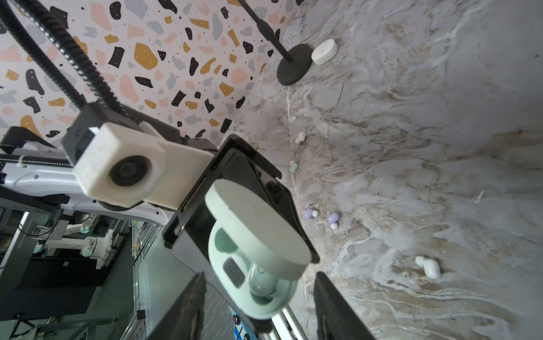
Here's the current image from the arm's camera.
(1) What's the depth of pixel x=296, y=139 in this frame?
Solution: ~0.480 m
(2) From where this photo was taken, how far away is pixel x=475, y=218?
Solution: ~0.265 m
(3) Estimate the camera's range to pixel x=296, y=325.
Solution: ~0.359 m
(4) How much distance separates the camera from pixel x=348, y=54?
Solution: ~0.471 m
